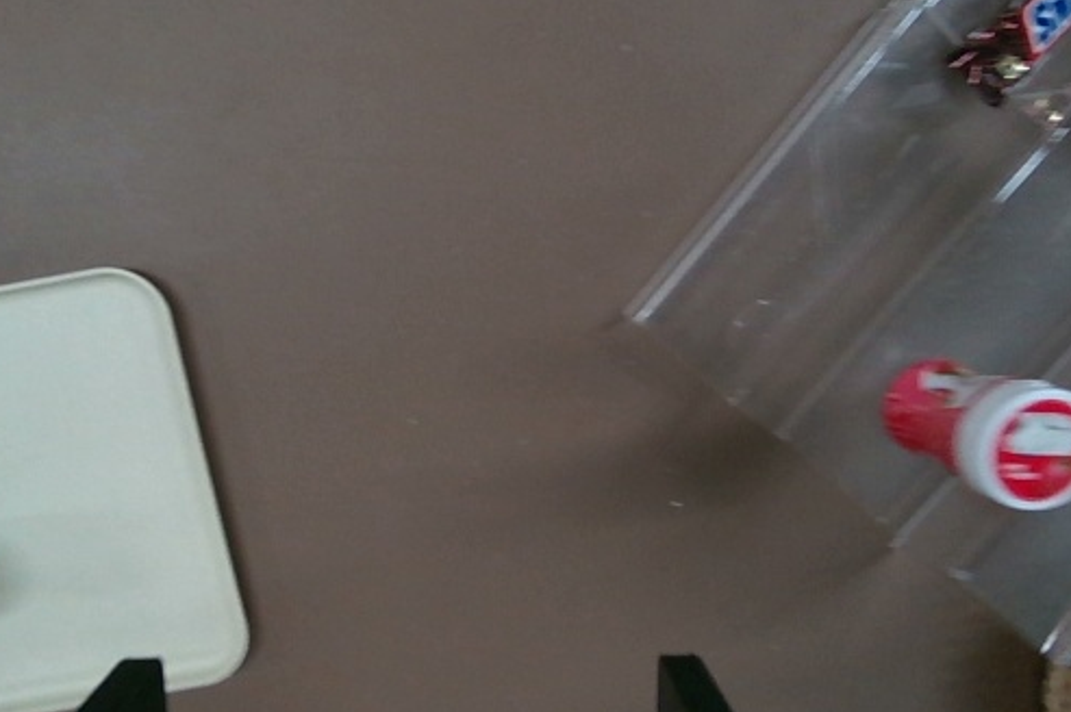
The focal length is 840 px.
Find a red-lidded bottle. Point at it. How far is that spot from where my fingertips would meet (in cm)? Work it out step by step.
Where the fingertips would meet: pixel (416, 662), depth ≈ 15.5 cm
Red-lidded bottle: pixel (991, 439), depth ≈ 34.9 cm
Forward = object depth - fingertip depth = 34.9 - 15.5 = 19.4 cm
Right of the fingertips ≈ 23.0 cm
Down from the fingertips ≈ -2.6 cm
Distance = √(forward² + right² + down²) = √(19.4² + 23.0² + (-2.6)²) = 30.2 cm
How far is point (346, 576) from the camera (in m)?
0.530
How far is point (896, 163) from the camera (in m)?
0.496
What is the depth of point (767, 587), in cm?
54.4
